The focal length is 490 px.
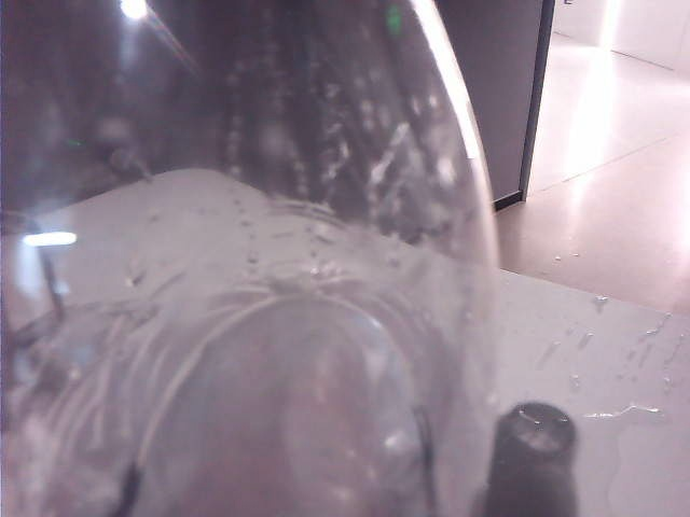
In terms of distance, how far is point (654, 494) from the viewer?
0.210 meters

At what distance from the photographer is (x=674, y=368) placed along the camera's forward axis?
0.275 m

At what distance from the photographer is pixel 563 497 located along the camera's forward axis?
21.2cm

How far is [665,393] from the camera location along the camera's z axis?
260 millimetres

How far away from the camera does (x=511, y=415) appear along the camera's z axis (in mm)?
252

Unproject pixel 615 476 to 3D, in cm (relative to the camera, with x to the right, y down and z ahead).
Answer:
(11.7, 9.8, 21.9)

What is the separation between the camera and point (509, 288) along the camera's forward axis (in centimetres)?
35.2

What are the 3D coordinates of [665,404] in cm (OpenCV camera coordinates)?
(16.2, 7.6, 25.4)

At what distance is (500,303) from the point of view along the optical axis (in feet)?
1.106

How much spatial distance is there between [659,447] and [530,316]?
108 mm

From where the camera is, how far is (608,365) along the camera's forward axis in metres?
0.280

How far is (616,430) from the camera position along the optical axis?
0.790ft

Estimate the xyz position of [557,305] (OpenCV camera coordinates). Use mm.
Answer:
(139, 33, 332)
